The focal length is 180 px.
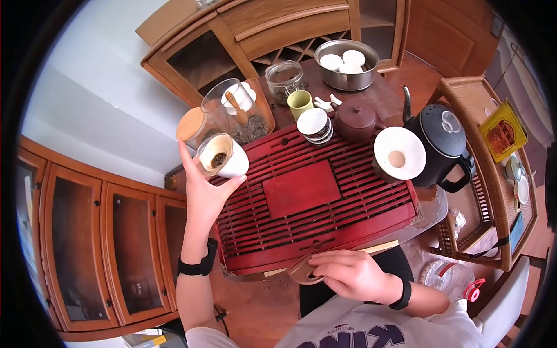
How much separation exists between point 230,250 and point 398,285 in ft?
1.117

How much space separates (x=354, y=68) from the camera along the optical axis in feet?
1.173

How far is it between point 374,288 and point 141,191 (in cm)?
110.5

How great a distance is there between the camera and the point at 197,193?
0.260 metres

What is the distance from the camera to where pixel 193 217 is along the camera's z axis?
0.257 m

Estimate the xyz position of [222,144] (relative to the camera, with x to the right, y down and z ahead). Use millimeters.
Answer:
(-118, -80, 311)

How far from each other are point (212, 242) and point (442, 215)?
50.8 centimetres

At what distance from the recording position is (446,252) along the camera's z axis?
58.7cm

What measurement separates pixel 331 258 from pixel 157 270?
0.955 metres

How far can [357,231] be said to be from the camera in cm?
29.4

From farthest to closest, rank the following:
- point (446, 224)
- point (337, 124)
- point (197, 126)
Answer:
point (446, 224)
point (197, 126)
point (337, 124)

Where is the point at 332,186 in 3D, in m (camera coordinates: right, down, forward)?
(0.085, -0.002, 0.326)

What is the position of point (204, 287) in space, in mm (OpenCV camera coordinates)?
(-146, 178, 259)

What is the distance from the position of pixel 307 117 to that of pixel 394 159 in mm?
156

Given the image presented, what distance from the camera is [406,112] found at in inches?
10.55

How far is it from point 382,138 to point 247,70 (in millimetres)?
839

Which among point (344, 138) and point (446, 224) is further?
point (446, 224)

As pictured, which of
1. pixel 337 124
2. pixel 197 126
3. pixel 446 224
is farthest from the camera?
pixel 446 224

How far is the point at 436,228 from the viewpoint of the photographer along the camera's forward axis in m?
0.665

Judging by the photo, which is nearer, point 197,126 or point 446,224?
point 197,126

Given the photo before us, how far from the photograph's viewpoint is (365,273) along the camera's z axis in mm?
208

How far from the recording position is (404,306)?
20.0 centimetres

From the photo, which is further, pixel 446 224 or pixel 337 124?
pixel 446 224
